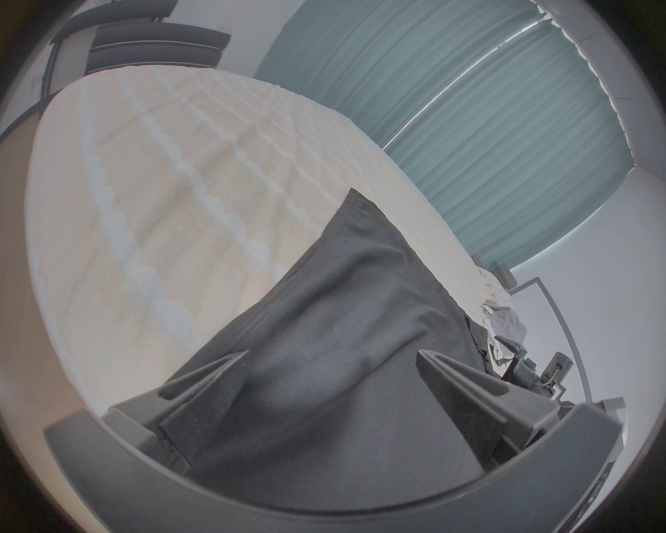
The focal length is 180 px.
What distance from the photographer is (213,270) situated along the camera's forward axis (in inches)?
4.28

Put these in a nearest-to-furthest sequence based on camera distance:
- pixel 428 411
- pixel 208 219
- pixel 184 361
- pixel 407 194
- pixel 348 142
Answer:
pixel 184 361
pixel 208 219
pixel 428 411
pixel 348 142
pixel 407 194

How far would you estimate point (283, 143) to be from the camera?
0.843ft

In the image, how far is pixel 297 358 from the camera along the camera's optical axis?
0.110 meters

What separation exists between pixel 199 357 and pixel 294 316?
6.6 cm

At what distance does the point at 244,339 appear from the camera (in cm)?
9.8

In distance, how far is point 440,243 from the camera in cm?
59.8

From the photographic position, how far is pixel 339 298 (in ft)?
0.517

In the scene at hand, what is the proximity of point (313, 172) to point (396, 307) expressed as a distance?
230mm

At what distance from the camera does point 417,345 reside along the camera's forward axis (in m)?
0.193

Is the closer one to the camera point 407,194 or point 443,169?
point 407,194

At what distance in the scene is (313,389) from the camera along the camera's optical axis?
10.4 centimetres

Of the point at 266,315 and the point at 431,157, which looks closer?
the point at 266,315

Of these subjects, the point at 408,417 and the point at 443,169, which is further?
the point at 443,169

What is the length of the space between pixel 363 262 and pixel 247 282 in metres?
0.133

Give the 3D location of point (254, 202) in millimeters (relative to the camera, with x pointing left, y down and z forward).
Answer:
(75, -62, 161)

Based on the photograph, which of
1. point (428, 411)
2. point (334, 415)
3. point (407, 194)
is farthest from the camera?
point (407, 194)

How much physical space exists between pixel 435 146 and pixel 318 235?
1.580m

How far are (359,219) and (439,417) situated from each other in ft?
0.943

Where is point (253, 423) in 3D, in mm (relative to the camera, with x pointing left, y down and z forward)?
(43, 86, 74)

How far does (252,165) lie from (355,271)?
171 millimetres

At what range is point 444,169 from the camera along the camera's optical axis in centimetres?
122.1

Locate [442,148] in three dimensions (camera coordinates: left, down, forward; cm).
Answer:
(-87.6, -94.6, 113.9)
